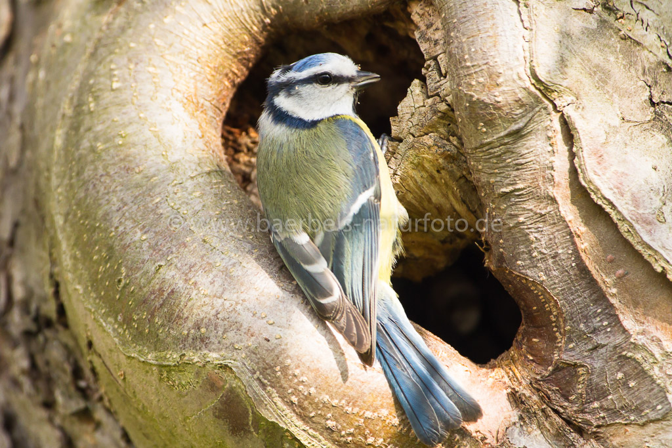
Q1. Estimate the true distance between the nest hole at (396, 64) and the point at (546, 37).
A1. ~0.049 meters.

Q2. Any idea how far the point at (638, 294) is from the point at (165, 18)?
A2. ~0.106 meters.

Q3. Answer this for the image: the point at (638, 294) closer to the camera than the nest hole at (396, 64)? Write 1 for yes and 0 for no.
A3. 1

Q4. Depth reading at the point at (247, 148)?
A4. ~0.158 meters.

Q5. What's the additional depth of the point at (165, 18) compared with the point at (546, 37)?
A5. ~0.022 meters.

